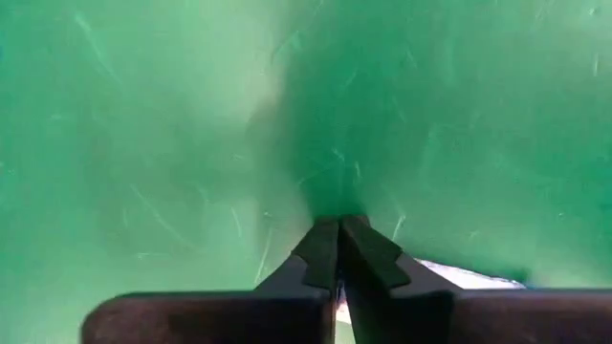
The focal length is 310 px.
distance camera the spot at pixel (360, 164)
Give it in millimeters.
~98 mm

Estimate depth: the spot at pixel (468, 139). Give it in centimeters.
~9.7 cm

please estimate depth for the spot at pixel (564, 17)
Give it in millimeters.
~87 mm

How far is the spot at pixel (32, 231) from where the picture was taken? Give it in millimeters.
~103 mm

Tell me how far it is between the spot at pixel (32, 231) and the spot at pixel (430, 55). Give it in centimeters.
~13.9 cm

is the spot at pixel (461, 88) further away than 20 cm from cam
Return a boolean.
false

